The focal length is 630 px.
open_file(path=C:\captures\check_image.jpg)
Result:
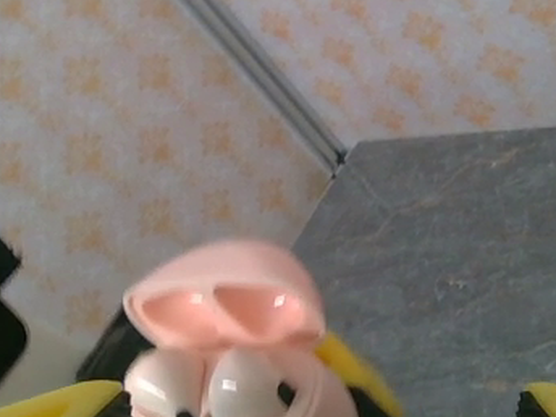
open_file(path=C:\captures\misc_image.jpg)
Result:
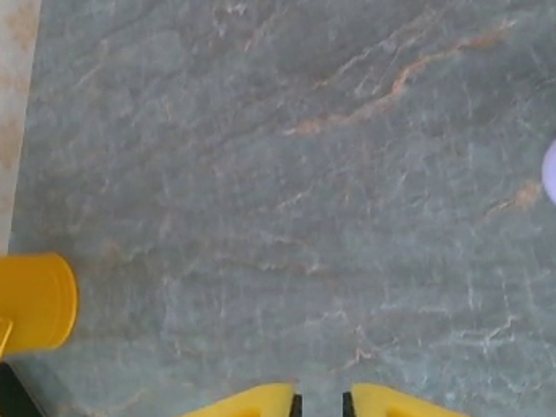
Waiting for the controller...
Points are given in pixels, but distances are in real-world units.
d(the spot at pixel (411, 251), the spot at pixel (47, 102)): 44.1cm
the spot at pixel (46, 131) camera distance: 66.7cm
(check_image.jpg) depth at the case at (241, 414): 11.5cm
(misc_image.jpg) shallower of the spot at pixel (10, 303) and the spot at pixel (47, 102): the spot at pixel (10, 303)
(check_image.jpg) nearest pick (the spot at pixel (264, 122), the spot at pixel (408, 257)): the spot at pixel (408, 257)
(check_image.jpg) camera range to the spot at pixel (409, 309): 65.8cm
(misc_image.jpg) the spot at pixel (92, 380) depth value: 59.5cm
